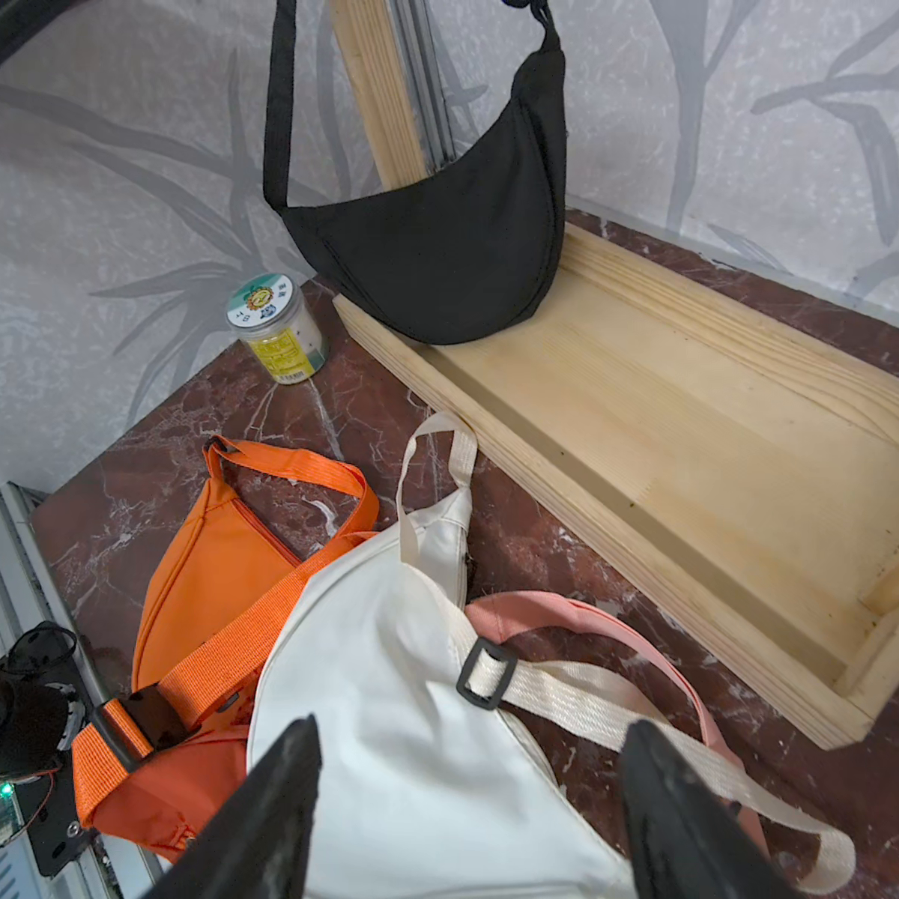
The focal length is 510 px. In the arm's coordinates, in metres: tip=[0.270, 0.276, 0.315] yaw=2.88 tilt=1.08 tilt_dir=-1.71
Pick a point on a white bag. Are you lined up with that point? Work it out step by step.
White bag: at (446, 813)
Where the gripper would land if lowered vertically: (553, 795)
Offset right in the image ~ -0.057 m
Offset up in the image ~ -0.008 m
Image right, in the arm's axes = (cos(yaw), sin(yaw)) = (cos(2.88), sin(2.88)) = (-0.966, 0.259)
Image up, in the arm's axes = (-sin(yaw), cos(yaw)) = (-0.259, -0.966)
Move = offset right * image right + offset up * image up = -0.057 * (-0.966, 0.259) + (-0.008) * (-0.259, -0.966) = (0.057, -0.007) m
Goal = tip + move = (0.270, 0.276) + (0.057, -0.007) = (0.327, 0.269) m
Length of the move = sqrt(0.057**2 + (-0.007)**2) = 0.057 m
Lined up (within 0.02 m)? 0.057 >= 0.02, so no
